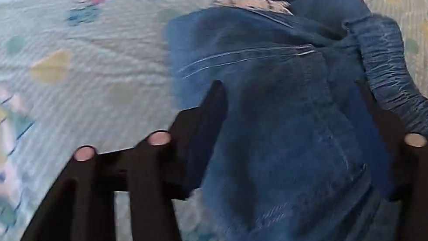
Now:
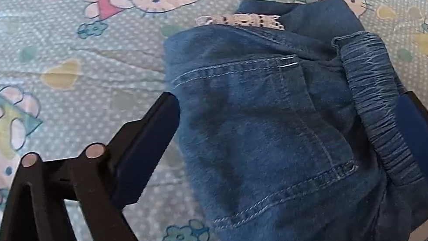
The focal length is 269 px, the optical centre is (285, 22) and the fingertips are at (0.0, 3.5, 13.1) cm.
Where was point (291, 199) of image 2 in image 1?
[310, 205]
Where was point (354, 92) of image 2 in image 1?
[372, 86]
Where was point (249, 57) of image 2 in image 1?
[262, 45]
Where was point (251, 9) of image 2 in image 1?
out of view
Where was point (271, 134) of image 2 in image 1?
[289, 130]
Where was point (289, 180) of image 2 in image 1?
[308, 184]
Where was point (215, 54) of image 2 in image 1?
[225, 40]
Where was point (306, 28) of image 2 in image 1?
[317, 14]
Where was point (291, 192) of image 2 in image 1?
[310, 199]
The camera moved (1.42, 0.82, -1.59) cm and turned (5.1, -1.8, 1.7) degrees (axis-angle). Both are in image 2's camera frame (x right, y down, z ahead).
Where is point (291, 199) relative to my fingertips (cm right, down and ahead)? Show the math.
In image 1: (310, 205)
Lens distortion: too large to triangulate
Depth: about 11.3 cm
Right of the camera: about 0.3 cm
Down from the camera: about 8.8 cm
From the fingertips = (right, down, depth) - fingertips = (0.3, 8.8, 11.3) - (0.0, 3.5, 13.1) = (0.3, 5.3, -1.8) cm
Is that point where the fingertips would close? no
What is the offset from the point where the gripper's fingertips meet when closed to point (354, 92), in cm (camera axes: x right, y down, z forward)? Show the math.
In image 1: (372, 86)
Lens distortion: too large to triangulate
Depth: about 16.5 cm
Right of the camera: about 4.4 cm
Down from the camera: about 4.5 cm
From the fingertips = (right, down, depth) - fingertips = (4.4, 4.5, 16.5) - (0.0, 3.5, 13.1) = (4.4, 1.0, 3.4) cm
Is that point where the fingertips would close? no
